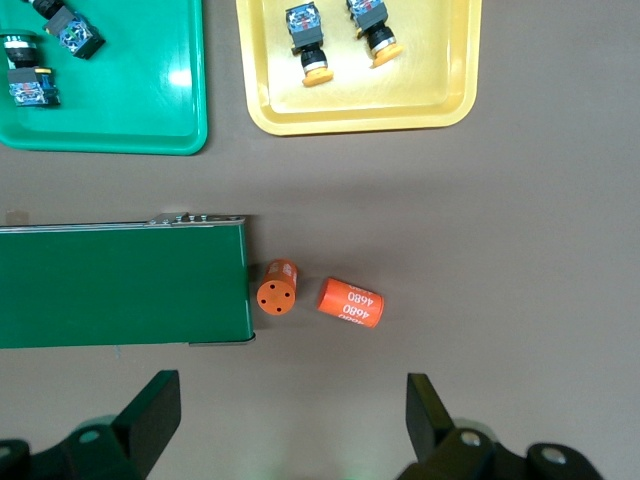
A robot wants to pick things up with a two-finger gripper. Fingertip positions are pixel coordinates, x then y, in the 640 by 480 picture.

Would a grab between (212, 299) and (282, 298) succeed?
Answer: No

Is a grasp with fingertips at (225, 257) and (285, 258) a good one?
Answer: No

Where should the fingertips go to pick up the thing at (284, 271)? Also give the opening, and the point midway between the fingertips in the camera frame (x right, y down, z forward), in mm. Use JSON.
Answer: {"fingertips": [[252, 282], [303, 292]], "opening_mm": 65, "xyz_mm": [-56, 57, 485]}

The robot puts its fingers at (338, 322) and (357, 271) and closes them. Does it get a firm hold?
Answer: Yes

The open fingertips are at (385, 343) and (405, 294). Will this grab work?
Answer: No

